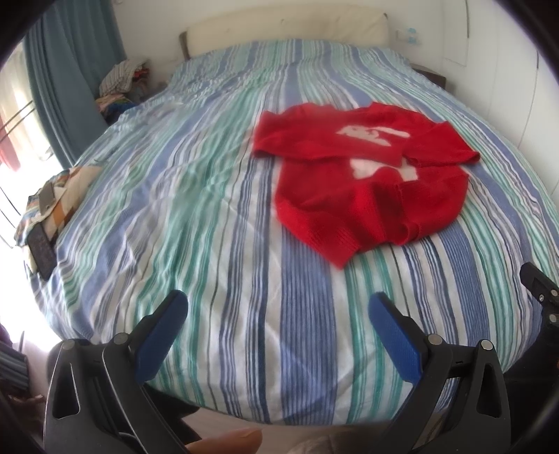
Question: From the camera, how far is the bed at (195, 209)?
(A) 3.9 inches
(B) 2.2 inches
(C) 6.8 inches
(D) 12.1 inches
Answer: D

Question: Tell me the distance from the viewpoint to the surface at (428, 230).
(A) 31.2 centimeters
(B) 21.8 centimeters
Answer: B

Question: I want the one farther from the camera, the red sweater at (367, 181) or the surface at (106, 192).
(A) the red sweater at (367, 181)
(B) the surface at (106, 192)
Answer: B

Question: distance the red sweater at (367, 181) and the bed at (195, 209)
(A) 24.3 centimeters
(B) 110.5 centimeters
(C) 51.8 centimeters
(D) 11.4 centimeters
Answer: A

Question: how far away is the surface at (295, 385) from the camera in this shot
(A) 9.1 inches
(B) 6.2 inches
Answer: B

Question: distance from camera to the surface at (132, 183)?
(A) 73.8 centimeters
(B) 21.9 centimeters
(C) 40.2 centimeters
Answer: C

